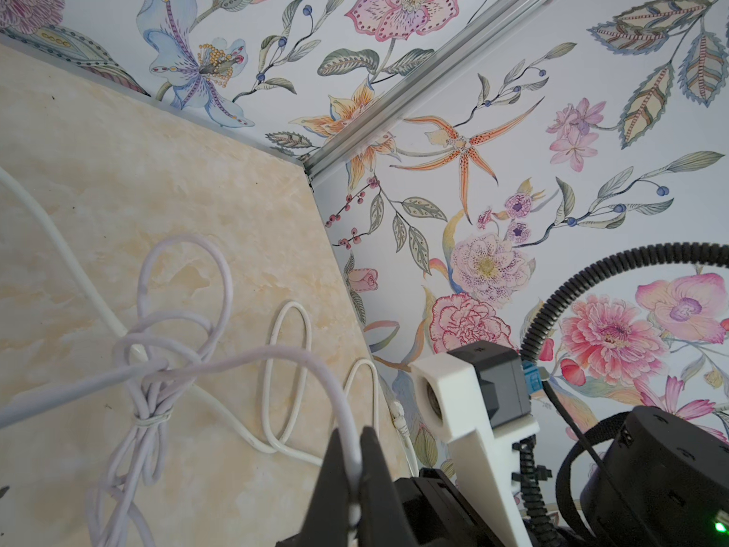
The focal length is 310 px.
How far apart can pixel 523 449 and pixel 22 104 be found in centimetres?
43.0

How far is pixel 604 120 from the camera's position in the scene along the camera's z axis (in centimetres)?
45.6

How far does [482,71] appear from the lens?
20.97 inches

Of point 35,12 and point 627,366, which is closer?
point 35,12

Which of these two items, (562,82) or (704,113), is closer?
(704,113)

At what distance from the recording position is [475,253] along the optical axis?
0.544 m

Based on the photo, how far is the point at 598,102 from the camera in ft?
1.505

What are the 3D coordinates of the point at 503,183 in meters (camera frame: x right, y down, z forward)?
(0.228, -0.138, 0.520)

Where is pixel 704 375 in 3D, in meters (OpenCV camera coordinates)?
(0.431, 0.121, 0.415)

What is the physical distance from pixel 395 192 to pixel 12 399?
551mm

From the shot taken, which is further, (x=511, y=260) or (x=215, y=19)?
(x=511, y=260)

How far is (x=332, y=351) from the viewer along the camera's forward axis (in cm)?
47.2

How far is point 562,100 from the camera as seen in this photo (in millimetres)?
479

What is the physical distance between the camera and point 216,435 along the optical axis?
0.941ft

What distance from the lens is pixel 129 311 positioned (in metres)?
0.265

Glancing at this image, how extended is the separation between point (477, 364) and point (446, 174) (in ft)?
1.597

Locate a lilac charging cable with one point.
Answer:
(149,398)

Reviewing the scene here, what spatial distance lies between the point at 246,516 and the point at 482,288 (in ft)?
1.440
